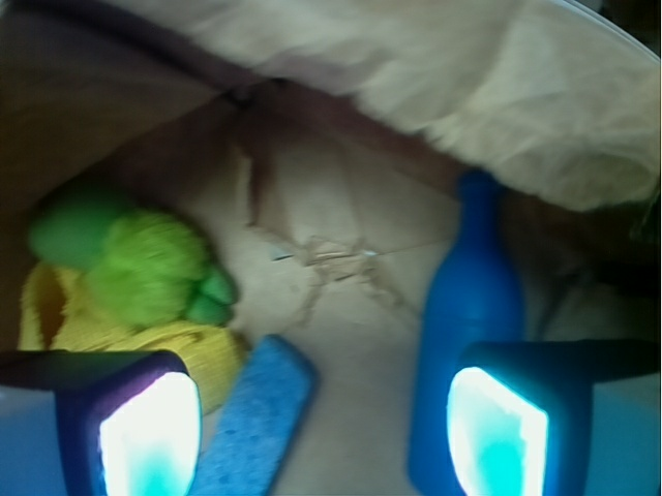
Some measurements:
Question: How far would I have to move to get from the blue bottle at pixel (471, 310) to the point at (612, 251) in a straight line?
Answer: About 68 mm.

Question: Compare the depth of the point at (132, 98) and the blue bottle at pixel (471, 310); which is closer to the camera?
Answer: The point at (132, 98).

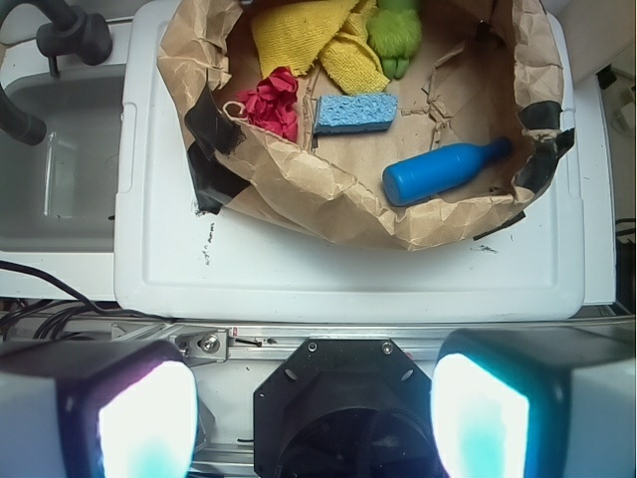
Question: How far would I have to move to get from the point at (195, 345) to the grey sink at pixel (54, 169) in a straight line?
Answer: About 236 mm.

Question: Compare the depth of the point at (520, 237) and the grey sink at pixel (54, 169); which is closer to the camera?
Answer: The point at (520, 237).

